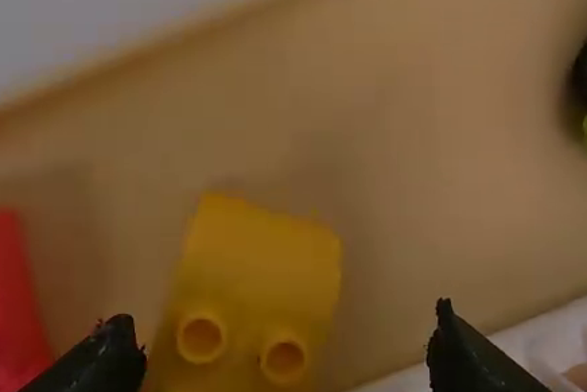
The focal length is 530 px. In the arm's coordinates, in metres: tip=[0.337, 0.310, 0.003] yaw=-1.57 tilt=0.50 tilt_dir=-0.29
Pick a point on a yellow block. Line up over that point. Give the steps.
Yellow block: at (241, 287)
Going straight down, the gripper lands at: (280, 342)
Offset right in the image ≈ -0.007 m
Offset up in the image ≈ 0.010 m
Image right, in the arm's axes = (cos(yaw), sin(yaw)) = (cos(-1.57), sin(-1.57)) = (0.001, -1.000)
Image up, in the arm's axes = (-sin(yaw), cos(yaw)) = (1.000, 0.001)
Move = offset right × image right + offset up × image up = -0.007 × (0.001, -1.000) + 0.010 × (1.000, 0.001) = (0.010, 0.007) m
Target = tip + move = (0.337, 0.310) + (0.010, 0.007) = (0.347, 0.317) m
Length of the move = √(0.010² + 0.007²) = 0.012 m
Lined up before moving (within 0.02 m)? 0.012 < 0.02, so yes
